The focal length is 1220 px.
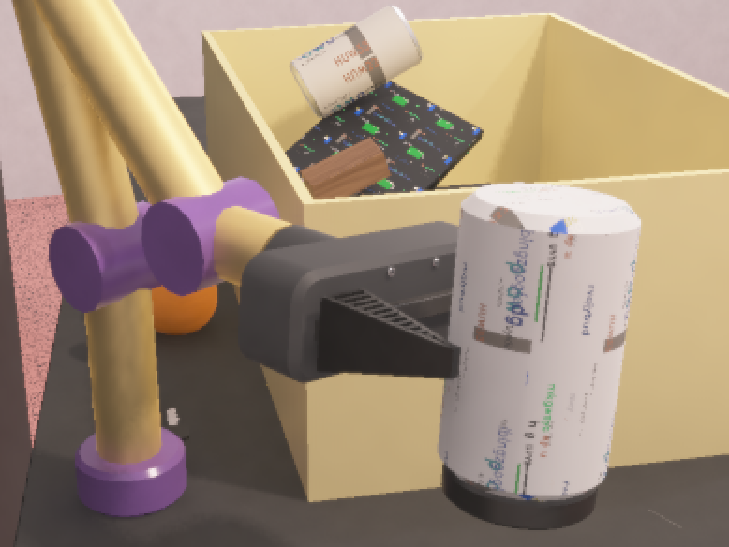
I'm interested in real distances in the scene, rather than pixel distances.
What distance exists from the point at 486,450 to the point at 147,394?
0.334 metres

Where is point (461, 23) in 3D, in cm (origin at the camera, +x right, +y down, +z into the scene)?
(10.9, -28.0, 137.3)

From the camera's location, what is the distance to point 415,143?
4.030 feet

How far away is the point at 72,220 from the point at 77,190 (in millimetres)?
23

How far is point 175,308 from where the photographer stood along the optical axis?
1.075 metres

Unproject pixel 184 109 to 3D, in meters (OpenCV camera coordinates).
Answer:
(-0.279, -0.254, 1.883)

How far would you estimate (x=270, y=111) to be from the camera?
135.9 centimetres

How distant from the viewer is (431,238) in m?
0.659

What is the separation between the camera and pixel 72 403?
3.244 feet

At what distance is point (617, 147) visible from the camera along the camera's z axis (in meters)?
1.246

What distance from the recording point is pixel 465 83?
1.400m

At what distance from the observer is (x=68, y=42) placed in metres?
0.740

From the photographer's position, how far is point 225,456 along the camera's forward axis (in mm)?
914

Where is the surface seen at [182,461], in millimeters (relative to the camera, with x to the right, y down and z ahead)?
(-127, 132, 853)

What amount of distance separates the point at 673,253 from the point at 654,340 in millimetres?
65
